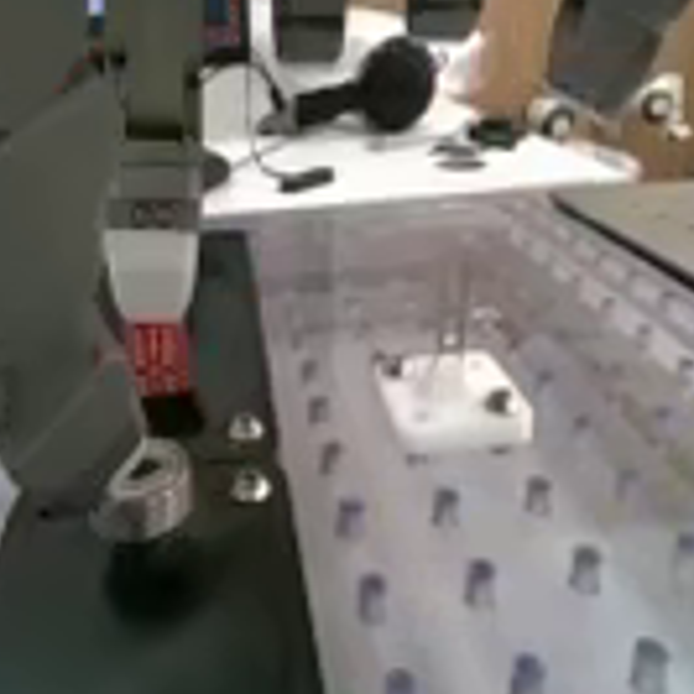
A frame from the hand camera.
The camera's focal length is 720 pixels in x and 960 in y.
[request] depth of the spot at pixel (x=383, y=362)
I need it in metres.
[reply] 0.232 metres
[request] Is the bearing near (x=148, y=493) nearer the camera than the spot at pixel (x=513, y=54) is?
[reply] yep
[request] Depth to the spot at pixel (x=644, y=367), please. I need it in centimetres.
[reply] 24.6 centimetres
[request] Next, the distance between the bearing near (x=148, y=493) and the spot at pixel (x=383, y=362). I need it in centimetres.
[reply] 10.5 centimetres
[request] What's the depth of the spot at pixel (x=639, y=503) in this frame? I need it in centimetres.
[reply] 18.6 centimetres
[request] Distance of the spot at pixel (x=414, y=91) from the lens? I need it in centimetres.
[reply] 96.4 centimetres
